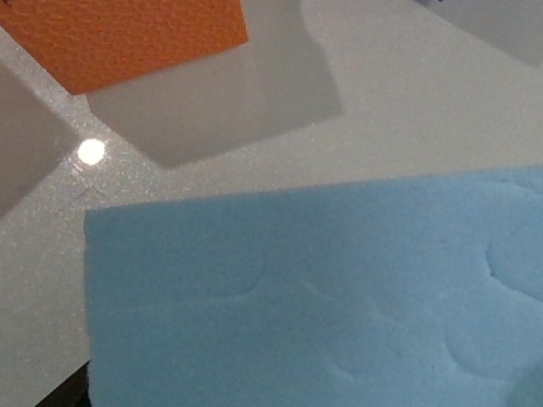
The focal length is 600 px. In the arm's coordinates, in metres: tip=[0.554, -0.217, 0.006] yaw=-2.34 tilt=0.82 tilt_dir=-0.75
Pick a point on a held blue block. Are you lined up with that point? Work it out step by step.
Held blue block: pixel (414, 354)
Going straight down, the gripper lands at: (358, 340)
Gap right in the picture ≈ 0.002 m
Gap up in the picture ≈ -0.005 m
Picture right, in the arm's axes = (cos(yaw), sin(yaw)) = (cos(-2.34), sin(-2.34)) = (-0.696, -0.718)
Picture up, in the arm's axes = (-sin(yaw), cos(yaw)) = (0.718, -0.696)
Move = gap right * picture right + gap up * picture up = 0.002 * (-0.696, -0.718) + (-0.005) * (0.718, -0.696) = (-0.005, 0.002) m
New position = tip + move = (0.554, -0.217) + (-0.005, 0.002) = (0.549, -0.215) m
Distance to move = sqrt((-0.005)^2 + 0.002^2) = 0.005 m
Lined up (within 0.02 m)? 0.005 < 0.02, so yes
